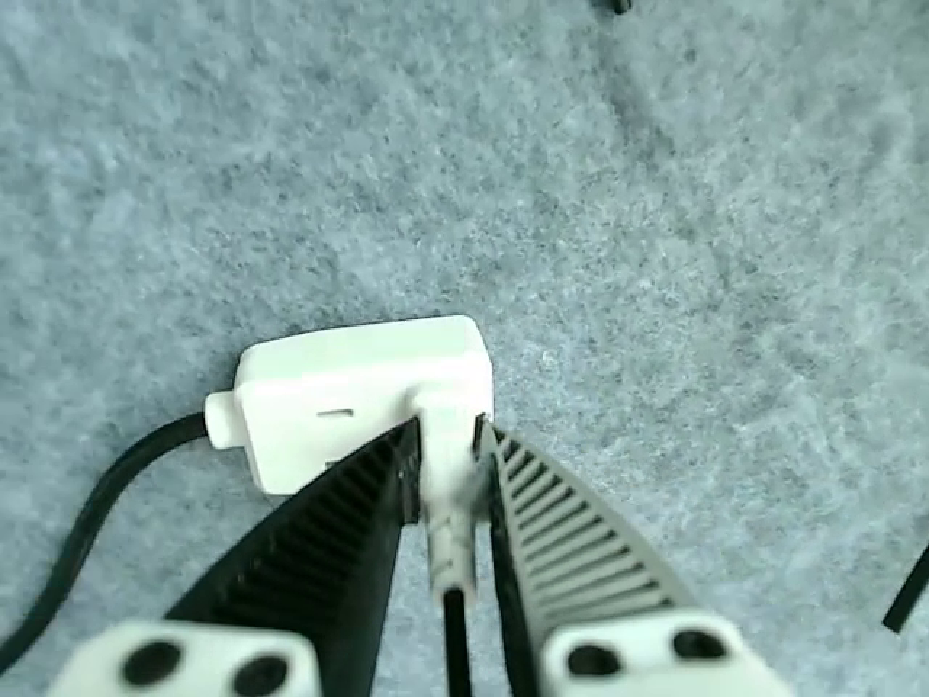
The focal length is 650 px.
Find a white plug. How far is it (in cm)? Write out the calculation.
Position in the image: (317, 392)
Edges: (209, 439), (486, 352)
Size in pixels = sqrt((486 - 209)^2 + (439 - 352)^2) = 290 px
Actual size: about 5.6 cm
Depth = focal length * actual size / size in pixels = 650 * 5.6 / 290 = 12.6 cm
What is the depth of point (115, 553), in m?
0.144
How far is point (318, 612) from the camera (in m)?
0.084
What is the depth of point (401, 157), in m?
0.111
